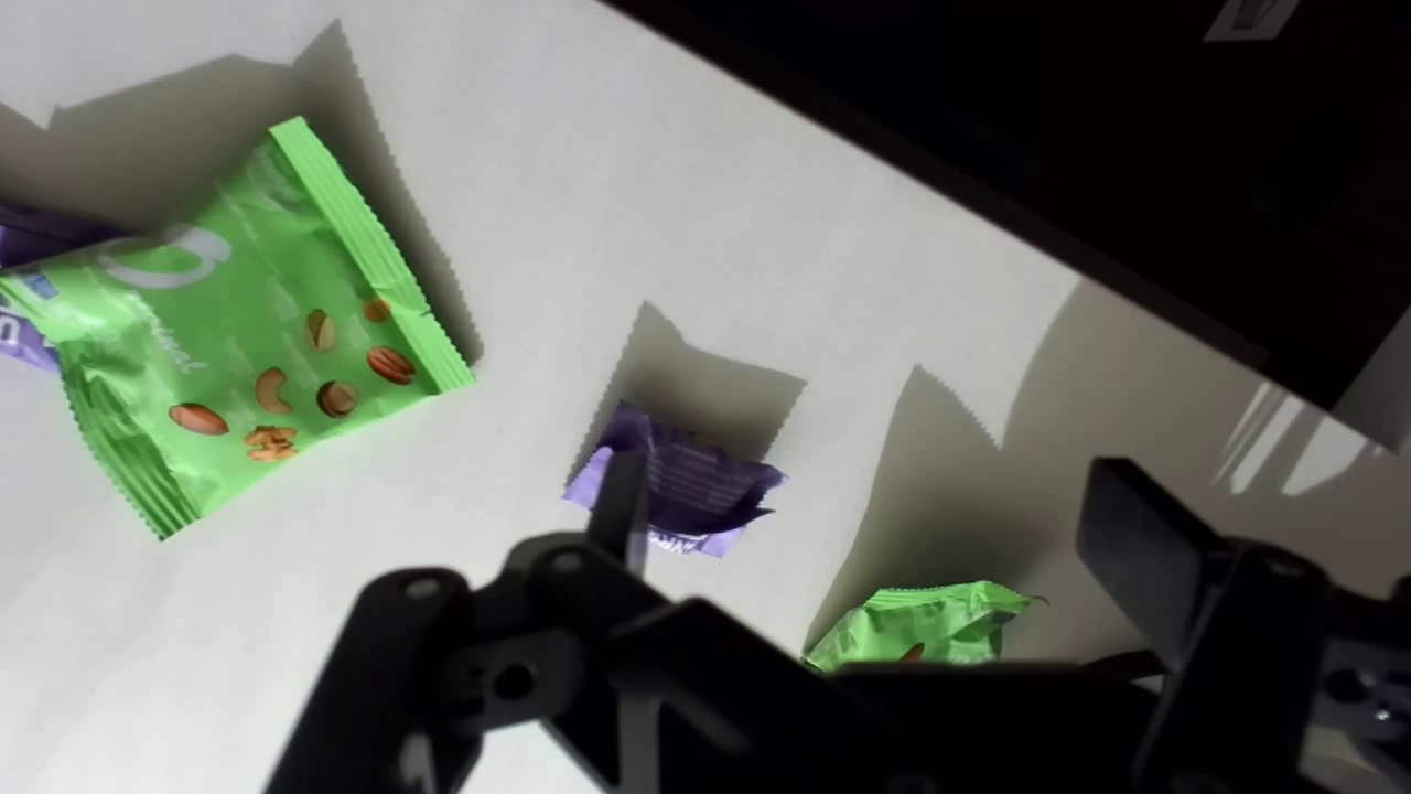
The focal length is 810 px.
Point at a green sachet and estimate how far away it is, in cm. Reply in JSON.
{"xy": [243, 329], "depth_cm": 22.4}
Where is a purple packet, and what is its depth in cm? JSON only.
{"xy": [41, 235], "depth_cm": 22.0}
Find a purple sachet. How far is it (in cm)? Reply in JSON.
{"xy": [708, 489], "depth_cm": 27.6}
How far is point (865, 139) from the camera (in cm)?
26.6
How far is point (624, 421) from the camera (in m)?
0.27
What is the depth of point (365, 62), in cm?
22.6
